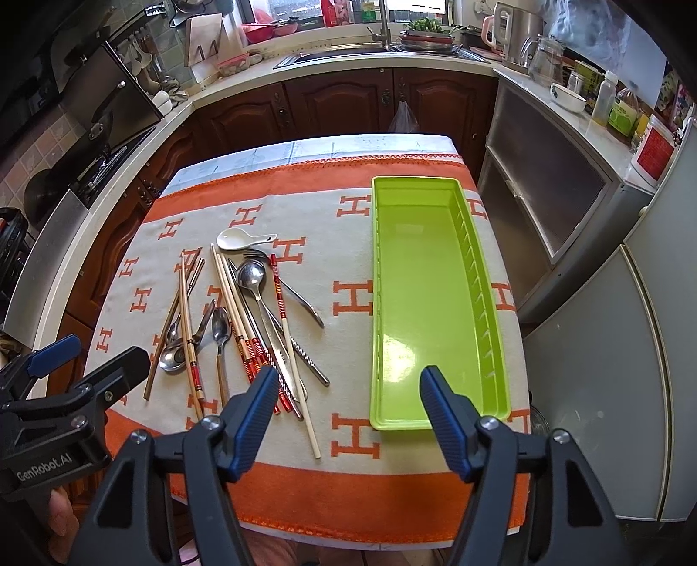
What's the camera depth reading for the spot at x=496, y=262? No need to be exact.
0.30 m.

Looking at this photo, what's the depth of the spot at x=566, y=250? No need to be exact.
0.47 m.

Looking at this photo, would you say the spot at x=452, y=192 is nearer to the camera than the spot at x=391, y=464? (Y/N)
N.

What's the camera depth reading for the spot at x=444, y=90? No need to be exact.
0.67 m.

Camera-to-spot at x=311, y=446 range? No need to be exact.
0.23 m.

